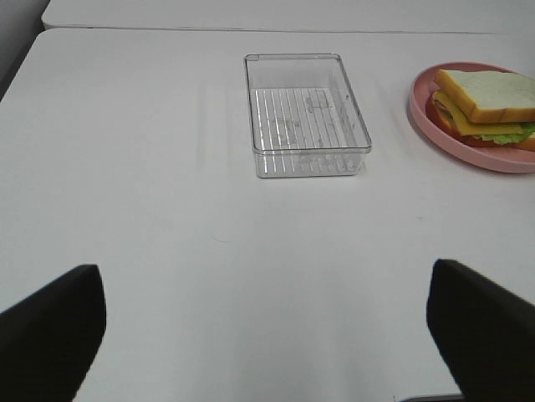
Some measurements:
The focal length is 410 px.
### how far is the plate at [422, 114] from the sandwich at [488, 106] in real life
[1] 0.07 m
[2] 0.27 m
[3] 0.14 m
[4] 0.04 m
1

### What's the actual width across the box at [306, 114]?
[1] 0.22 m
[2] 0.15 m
2

